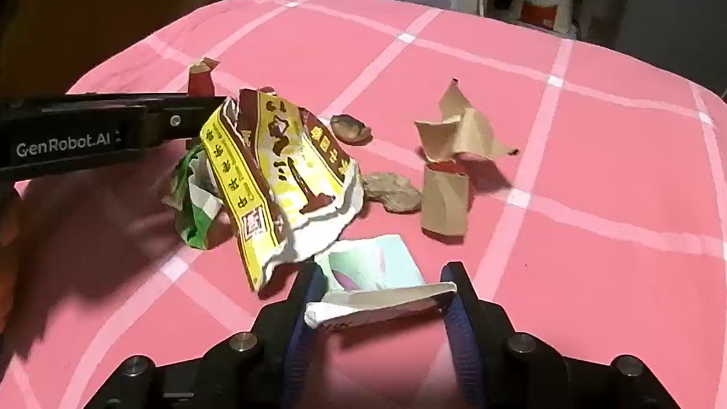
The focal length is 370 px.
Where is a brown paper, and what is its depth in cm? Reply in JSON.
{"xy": [445, 188], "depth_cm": 12.8}
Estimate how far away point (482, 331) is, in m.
0.079
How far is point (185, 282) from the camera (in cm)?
12.6
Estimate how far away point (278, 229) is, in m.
0.122
